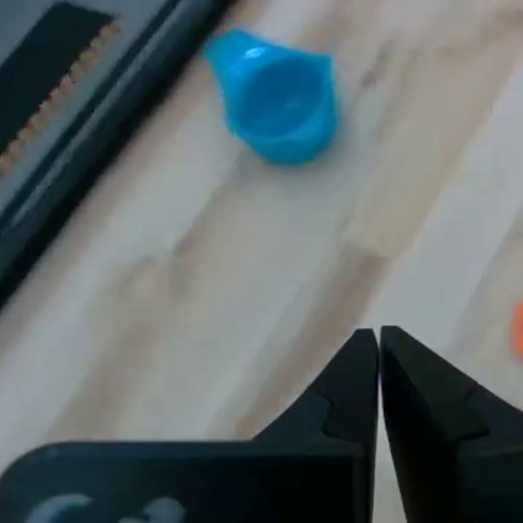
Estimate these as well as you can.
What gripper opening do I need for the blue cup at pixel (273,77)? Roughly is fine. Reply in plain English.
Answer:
The physical width of the blue cup at pixel (273,77) comes out to 0.07 meters.
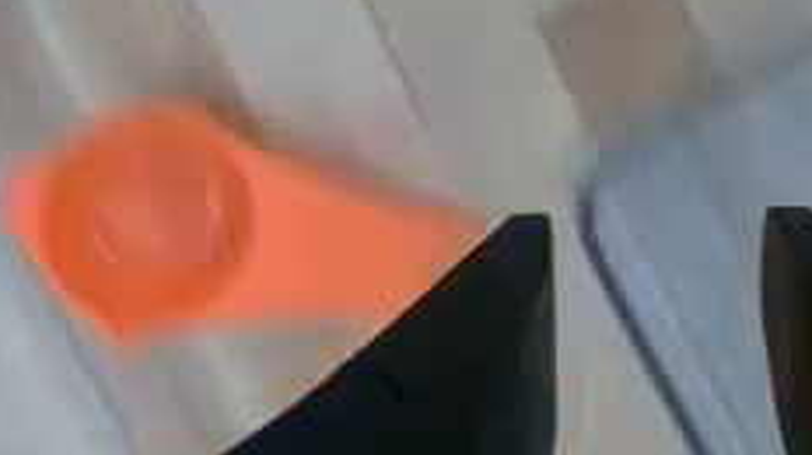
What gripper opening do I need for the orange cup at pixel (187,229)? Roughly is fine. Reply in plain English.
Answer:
The physical width of the orange cup at pixel (187,229) comes out to 0.05 meters.
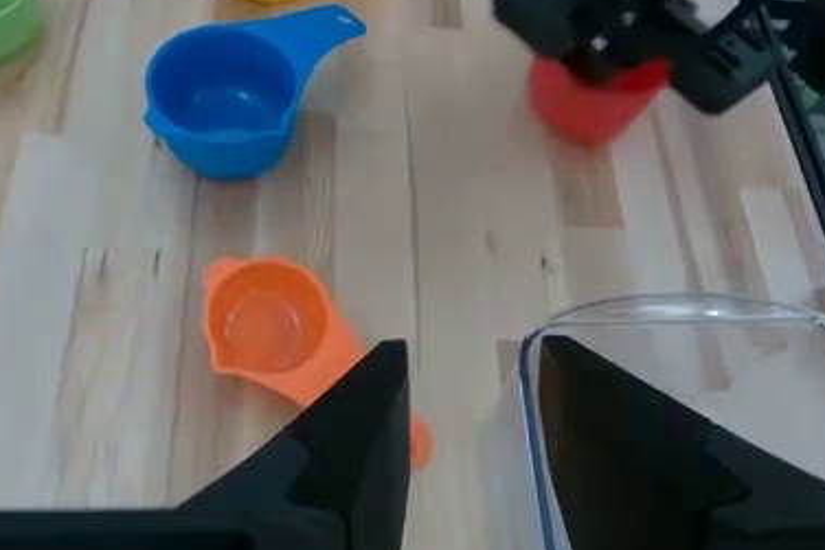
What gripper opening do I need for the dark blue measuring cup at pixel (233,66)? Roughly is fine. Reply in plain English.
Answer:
The physical width of the dark blue measuring cup at pixel (233,66) comes out to 0.07 meters.
